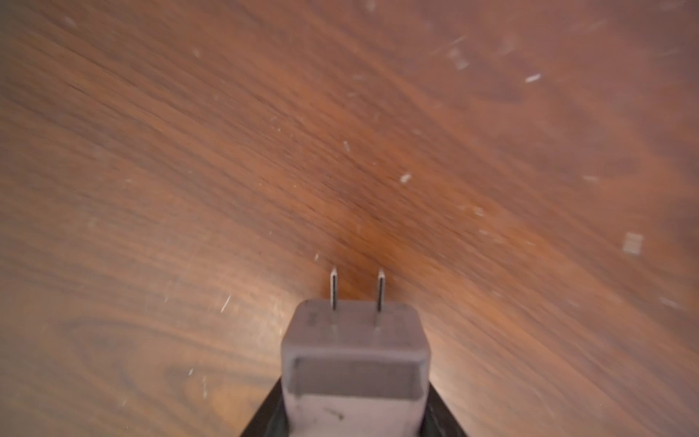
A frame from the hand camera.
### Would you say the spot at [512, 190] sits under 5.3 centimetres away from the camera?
no

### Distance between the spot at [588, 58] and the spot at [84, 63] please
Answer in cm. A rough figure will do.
19 centimetres

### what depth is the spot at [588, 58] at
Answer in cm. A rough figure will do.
9 centimetres

